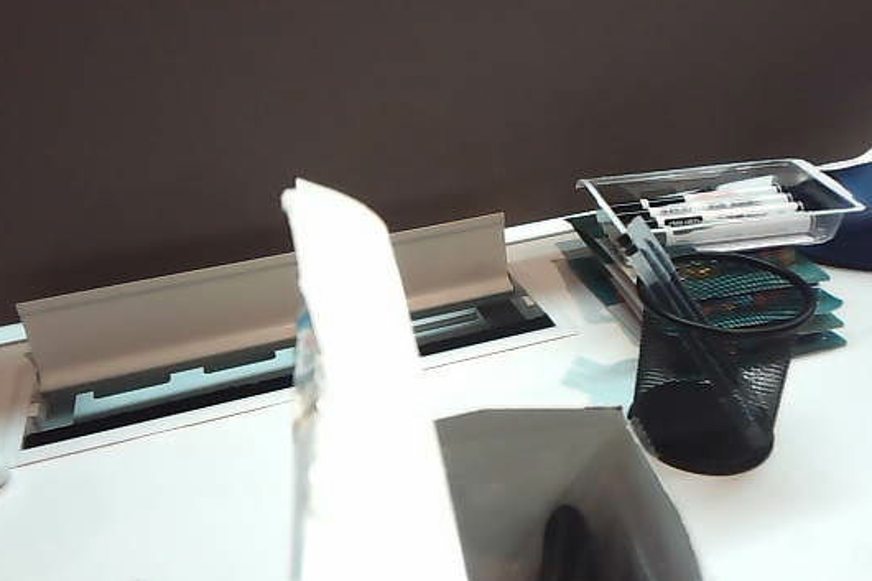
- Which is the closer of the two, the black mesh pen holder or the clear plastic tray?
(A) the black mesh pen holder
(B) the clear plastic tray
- (A)
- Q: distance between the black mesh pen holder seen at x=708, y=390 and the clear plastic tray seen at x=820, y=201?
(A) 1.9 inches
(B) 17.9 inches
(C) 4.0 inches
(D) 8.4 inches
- (D)
